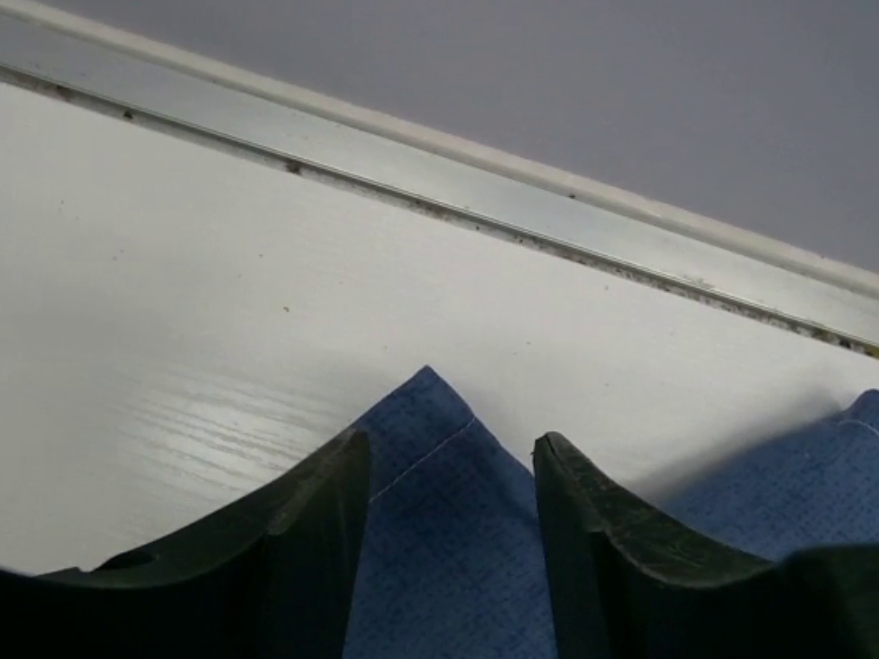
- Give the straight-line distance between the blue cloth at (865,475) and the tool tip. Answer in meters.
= 0.149
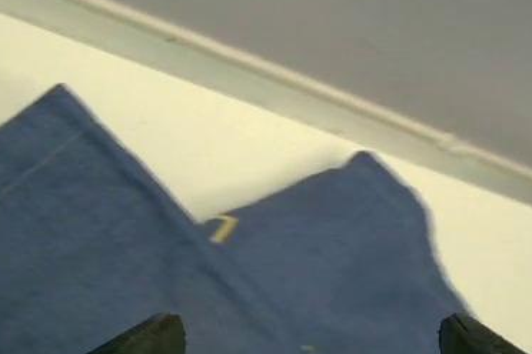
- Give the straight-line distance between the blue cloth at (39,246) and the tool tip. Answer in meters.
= 0.161
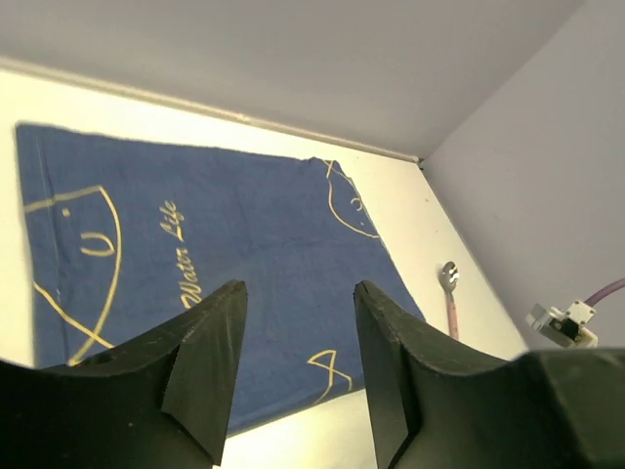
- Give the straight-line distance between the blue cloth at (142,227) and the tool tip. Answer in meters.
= 0.374
